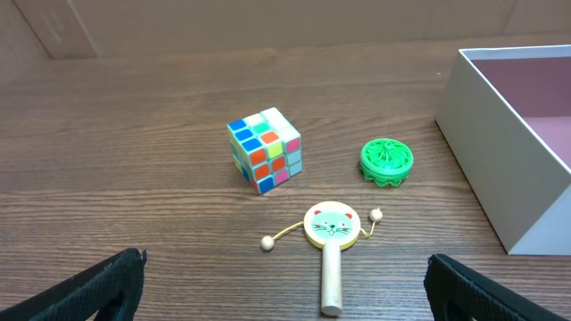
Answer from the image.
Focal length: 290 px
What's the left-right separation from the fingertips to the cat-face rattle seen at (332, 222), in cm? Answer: right by 4.1 cm
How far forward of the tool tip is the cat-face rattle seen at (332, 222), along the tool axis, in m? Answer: 0.138 m
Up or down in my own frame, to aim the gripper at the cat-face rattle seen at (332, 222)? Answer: down
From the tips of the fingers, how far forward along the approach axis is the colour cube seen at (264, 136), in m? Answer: 0.189 m
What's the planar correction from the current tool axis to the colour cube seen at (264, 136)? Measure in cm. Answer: left by 2.1 cm; down by 2.9 cm
